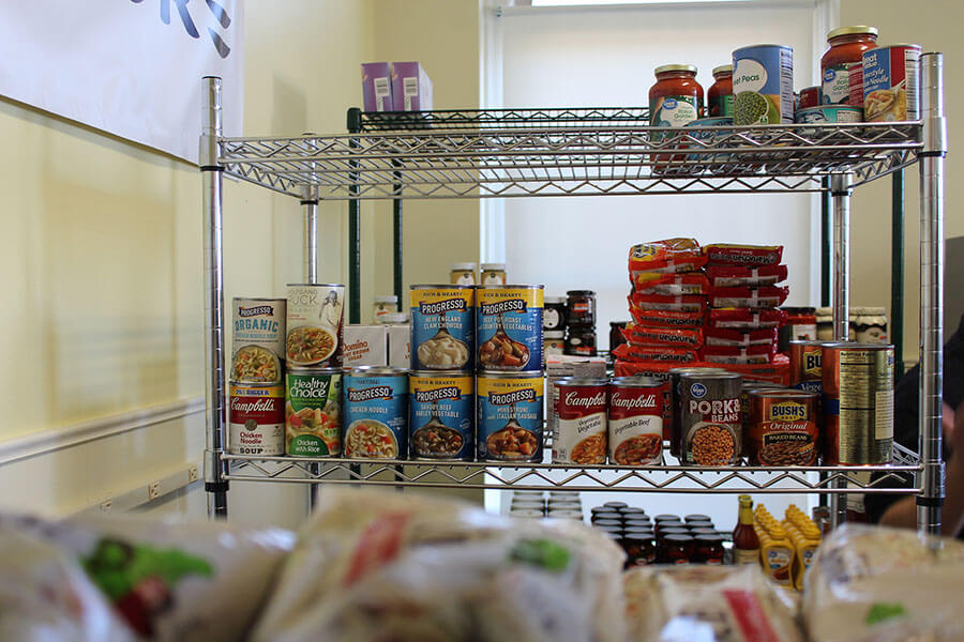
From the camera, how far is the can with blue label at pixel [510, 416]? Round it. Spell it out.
Four feet

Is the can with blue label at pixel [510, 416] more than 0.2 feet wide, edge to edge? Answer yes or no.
Yes

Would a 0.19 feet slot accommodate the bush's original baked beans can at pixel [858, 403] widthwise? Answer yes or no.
No

